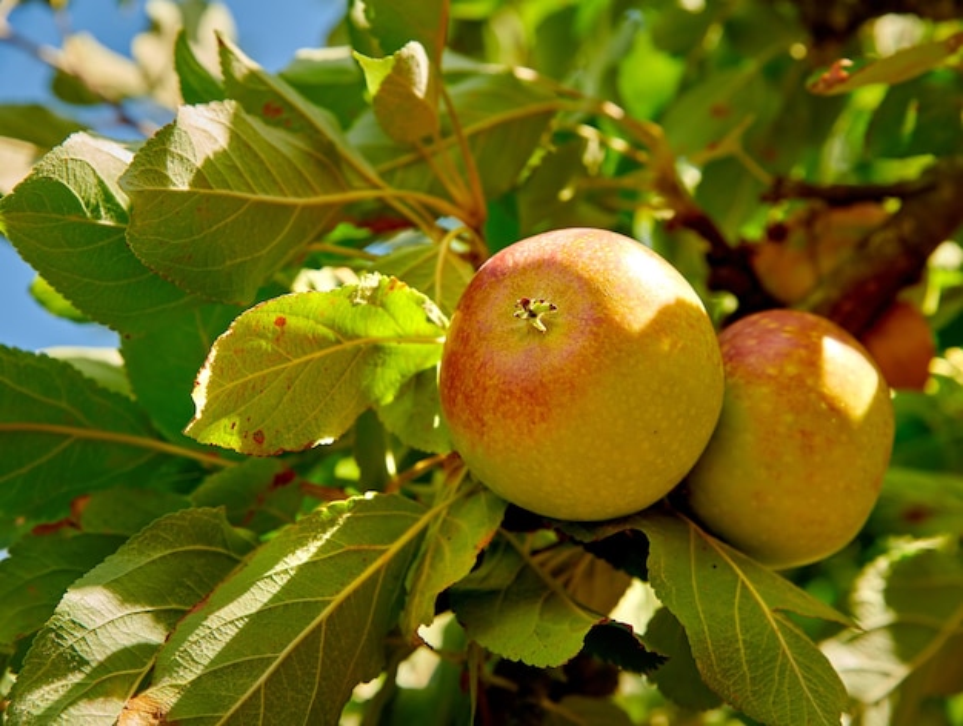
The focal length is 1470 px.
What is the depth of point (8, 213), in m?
0.384
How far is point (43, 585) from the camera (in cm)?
41.2
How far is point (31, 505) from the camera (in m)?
0.439
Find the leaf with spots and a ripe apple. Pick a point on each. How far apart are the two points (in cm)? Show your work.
Leaf with spots: at (313, 365), depth ≈ 37.7 cm
Ripe apple: at (580, 374), depth ≈ 35.2 cm
Offset across the image ≈ 6.7 cm
Depth offset = 37.7 - 35.2 = 2.5 cm
Straight-line distance = sqrt(offset across the image^2 + depth offset^2) = sqrt(6.7^2 + 2.5^2) = 7.2 cm
